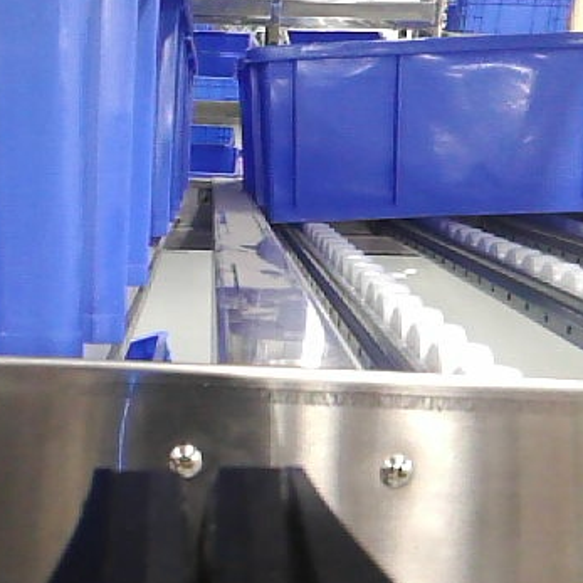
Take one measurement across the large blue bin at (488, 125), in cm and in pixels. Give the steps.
True span ~ 16.9 cm
Edge pixels: (485, 37), (491, 211)
Span in the image = sqrt((491 - 485)**2 + (211 - 37)**2) = 174 px
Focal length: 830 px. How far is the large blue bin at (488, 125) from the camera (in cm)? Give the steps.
Depth = focal length * true span / span in the image = 830 * 16.9 / 174 = 80.6 cm
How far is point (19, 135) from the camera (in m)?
0.241
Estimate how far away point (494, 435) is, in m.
0.227
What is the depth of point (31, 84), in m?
0.237
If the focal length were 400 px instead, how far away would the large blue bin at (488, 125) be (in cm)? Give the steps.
Depth = focal length * true span / span in the image = 400 * 16.9 / 174 = 38.9 cm
